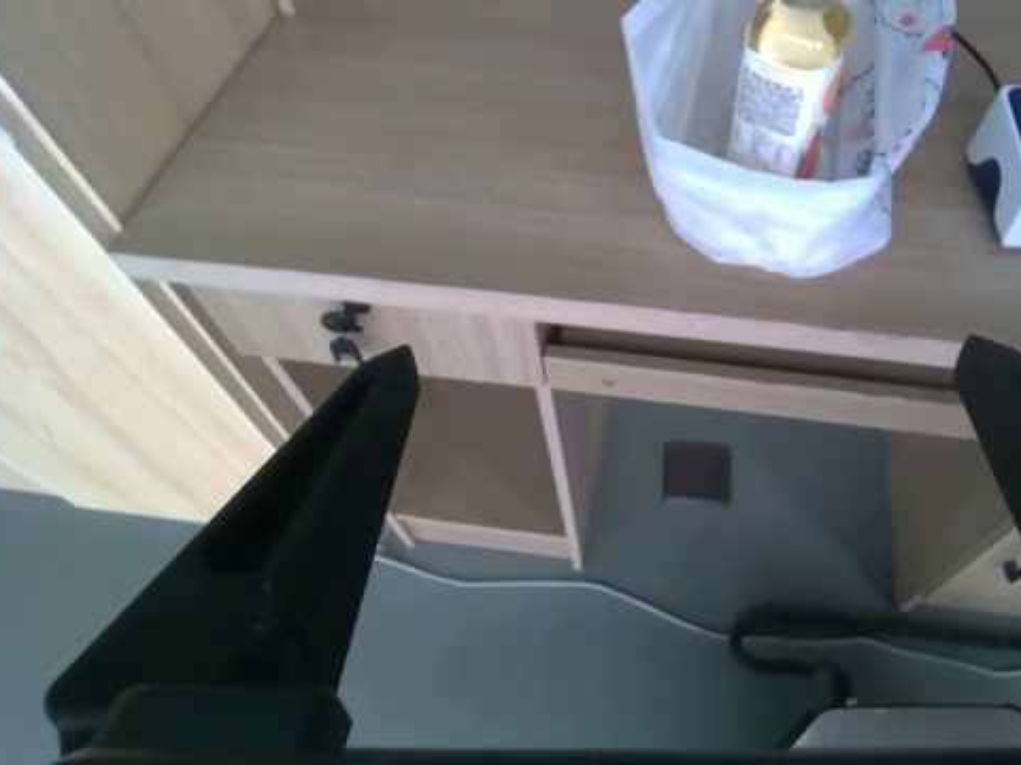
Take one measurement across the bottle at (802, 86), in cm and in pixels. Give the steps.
True size ~ 6.3 cm
Opposite edges: (742, 76), (838, 92)
Size in the image = sqrt((838 - 742)**2 + (92 - 76)**2) = 97 px
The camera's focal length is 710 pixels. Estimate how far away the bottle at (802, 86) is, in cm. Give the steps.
Distance from the camera = focal length * true size / size in the image = 710 * 6.3 / 97 = 46.1 cm
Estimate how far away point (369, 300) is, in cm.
50.7
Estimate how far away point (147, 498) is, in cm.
98.4
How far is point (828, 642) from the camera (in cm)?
104.3
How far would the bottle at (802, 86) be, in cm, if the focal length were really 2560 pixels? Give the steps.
Distance from the camera = focal length * true size / size in the image = 2560 * 6.3 / 97 = 166.3 cm
